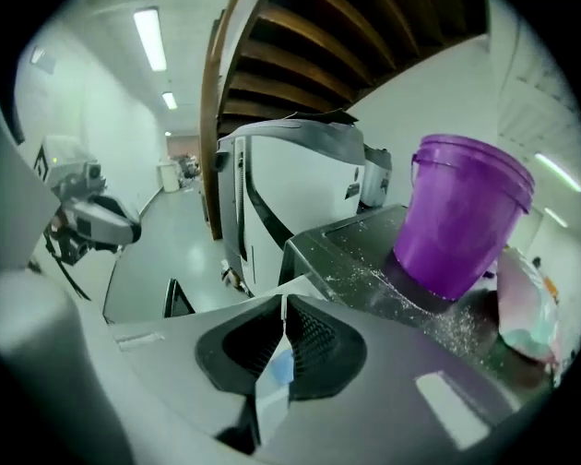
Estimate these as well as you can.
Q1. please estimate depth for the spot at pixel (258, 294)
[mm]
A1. 699

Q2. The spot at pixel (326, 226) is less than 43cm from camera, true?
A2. yes

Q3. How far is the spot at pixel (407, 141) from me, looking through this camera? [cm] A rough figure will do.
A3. 88

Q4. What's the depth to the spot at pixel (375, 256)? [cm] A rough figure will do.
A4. 17

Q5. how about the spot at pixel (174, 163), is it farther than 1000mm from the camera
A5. yes

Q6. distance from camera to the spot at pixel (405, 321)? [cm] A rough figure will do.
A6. 10

